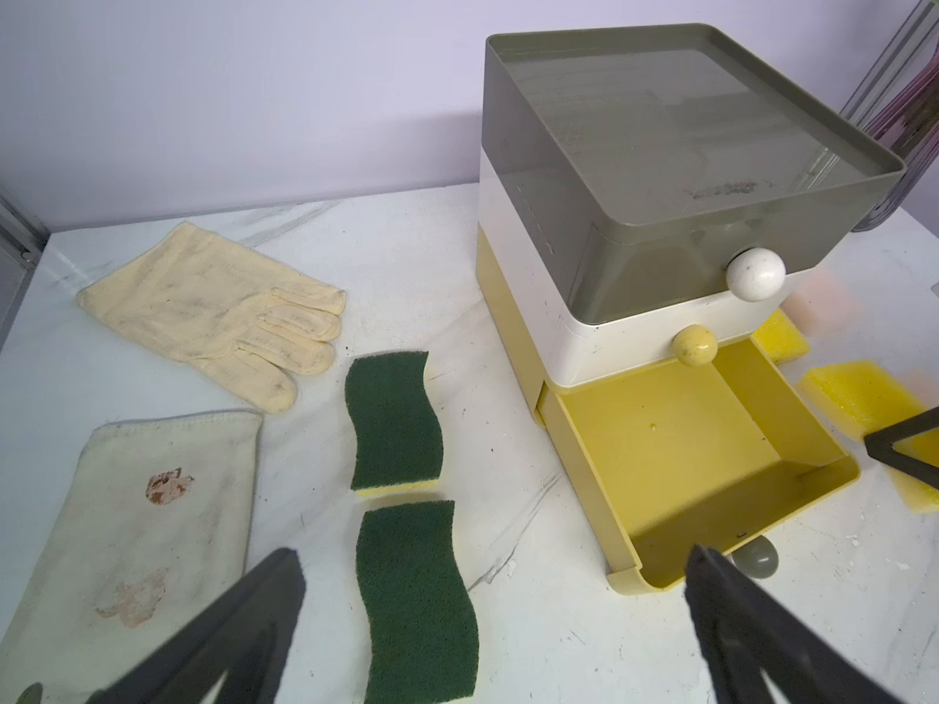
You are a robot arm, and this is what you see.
Teleop here — fingers closer to the green-topped sponge seen at (385,392) or the cream glove?
=> the green-topped sponge
